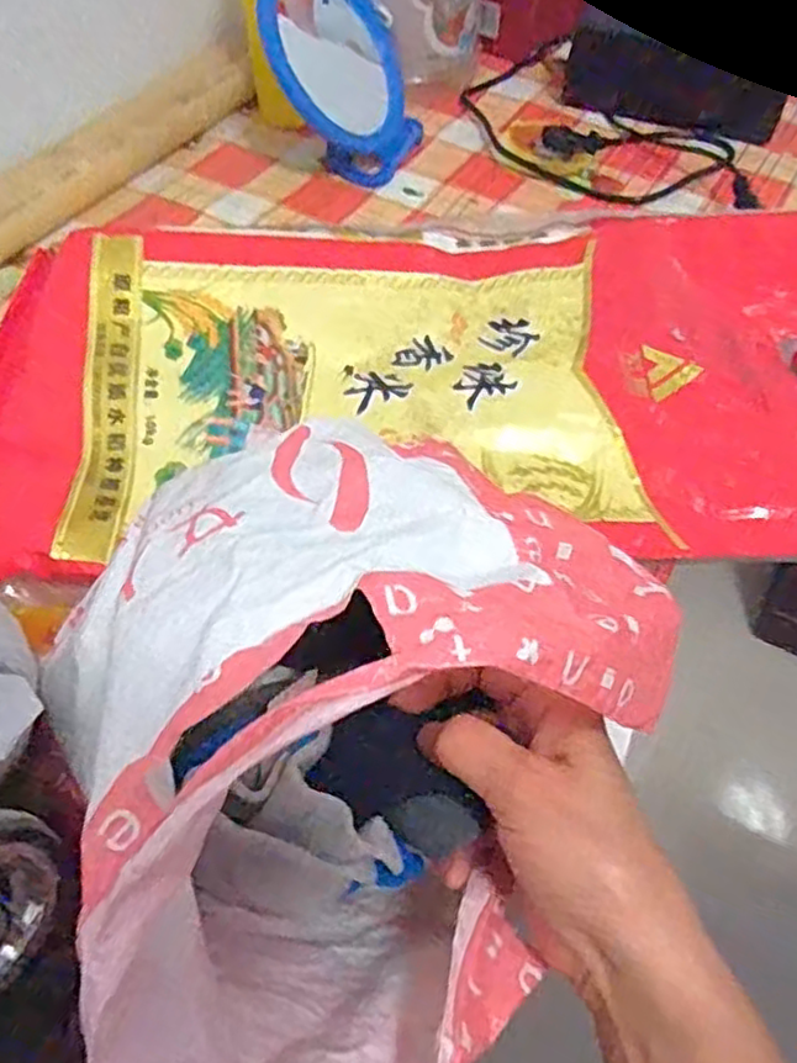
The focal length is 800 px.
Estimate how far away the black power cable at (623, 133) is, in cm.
71.2
